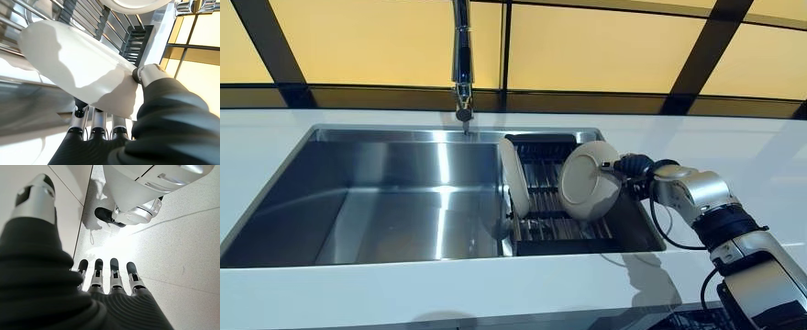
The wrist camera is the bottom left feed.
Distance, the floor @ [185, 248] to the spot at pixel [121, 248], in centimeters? approximately 37.8 cm
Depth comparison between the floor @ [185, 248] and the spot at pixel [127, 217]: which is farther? the floor @ [185, 248]
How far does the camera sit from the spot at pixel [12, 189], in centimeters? approximately 15.8 cm
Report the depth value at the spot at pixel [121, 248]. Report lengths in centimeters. approximately 63.3 cm
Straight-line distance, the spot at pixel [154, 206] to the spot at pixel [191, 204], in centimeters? approximately 49.6 cm
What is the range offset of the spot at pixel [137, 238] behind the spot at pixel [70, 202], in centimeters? approximately 26.3 cm
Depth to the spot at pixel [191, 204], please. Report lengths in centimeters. approximately 63.2 cm
